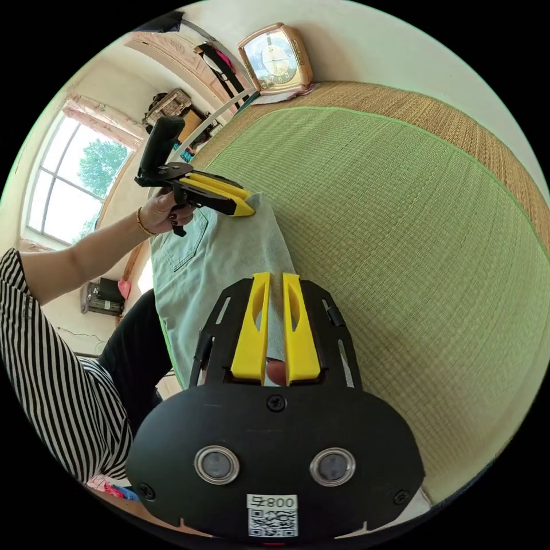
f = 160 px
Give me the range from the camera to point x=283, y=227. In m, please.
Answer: ~0.231 m
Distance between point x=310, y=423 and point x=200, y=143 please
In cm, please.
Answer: ~218.9 cm
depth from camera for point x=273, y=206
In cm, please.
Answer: ~25.1 cm
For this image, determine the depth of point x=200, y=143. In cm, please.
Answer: ~128.9 cm
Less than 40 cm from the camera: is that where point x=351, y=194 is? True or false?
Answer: True
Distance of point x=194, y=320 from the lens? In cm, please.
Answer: ~25.3 cm
